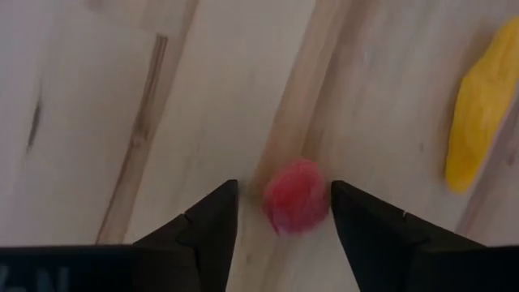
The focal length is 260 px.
The camera's distance to the small pink-red round toy fruit comes out to ten centimetres.
